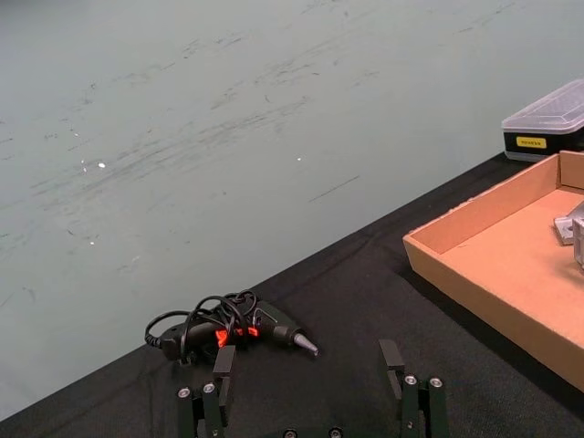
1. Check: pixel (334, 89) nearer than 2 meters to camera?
Yes.
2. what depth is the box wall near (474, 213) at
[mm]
352 millimeters.
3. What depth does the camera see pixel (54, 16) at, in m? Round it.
0.51 meters.
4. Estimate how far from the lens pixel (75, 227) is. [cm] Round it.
60 centimeters.
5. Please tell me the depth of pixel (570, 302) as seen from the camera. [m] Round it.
0.25 meters.
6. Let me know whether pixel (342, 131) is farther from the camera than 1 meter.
No.
